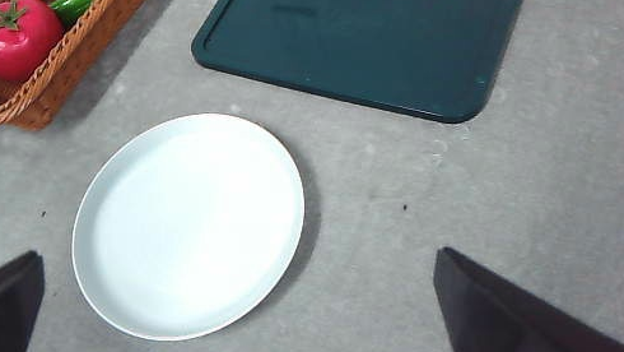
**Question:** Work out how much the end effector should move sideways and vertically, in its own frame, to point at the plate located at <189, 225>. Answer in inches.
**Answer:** Left: 1.6 inches, down: 6.3 inches.

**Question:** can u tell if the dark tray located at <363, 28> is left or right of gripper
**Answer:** Right.

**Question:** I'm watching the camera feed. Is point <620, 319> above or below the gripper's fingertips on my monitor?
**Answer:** Below.

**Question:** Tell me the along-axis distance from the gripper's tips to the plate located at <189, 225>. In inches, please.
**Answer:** About 11.3 inches.

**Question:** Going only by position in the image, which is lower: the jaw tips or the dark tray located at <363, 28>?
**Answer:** The jaw tips.

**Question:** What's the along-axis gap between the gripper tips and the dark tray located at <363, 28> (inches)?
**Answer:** About 15.9 inches.

